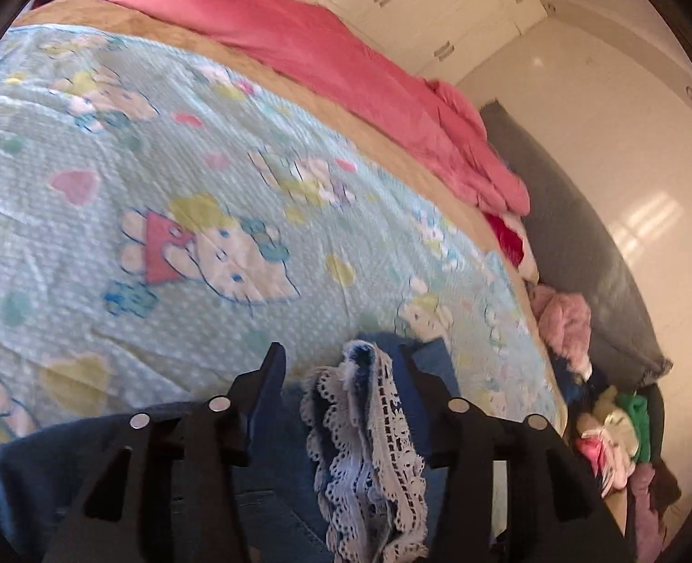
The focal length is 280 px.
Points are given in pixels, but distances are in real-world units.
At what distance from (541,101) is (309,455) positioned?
272.7 centimetres

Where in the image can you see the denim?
(269, 520)

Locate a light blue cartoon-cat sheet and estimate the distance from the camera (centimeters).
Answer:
[159,219], 14.8 centimeters

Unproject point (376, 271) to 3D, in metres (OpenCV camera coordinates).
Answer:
(0.031, -0.011, 0.287)

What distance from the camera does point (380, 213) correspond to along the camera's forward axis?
35.9cm

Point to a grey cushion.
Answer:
[582, 265]

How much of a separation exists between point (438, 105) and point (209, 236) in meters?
1.08

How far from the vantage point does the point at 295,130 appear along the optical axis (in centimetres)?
32.5

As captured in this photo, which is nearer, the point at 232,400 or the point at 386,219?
the point at 232,400

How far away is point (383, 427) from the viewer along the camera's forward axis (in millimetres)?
116

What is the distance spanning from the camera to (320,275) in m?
0.23

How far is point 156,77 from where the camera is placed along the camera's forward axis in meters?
0.19

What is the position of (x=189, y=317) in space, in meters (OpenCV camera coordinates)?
(-0.087, 0.020, 0.137)

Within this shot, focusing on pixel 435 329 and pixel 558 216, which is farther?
pixel 558 216

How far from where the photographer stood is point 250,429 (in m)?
0.07

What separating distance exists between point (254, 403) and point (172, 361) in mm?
77

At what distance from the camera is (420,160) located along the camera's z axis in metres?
0.74

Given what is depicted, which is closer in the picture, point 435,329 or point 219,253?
point 219,253

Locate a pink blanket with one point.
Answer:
(350, 74)

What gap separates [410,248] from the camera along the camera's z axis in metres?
0.37

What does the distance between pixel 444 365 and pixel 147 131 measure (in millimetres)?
334
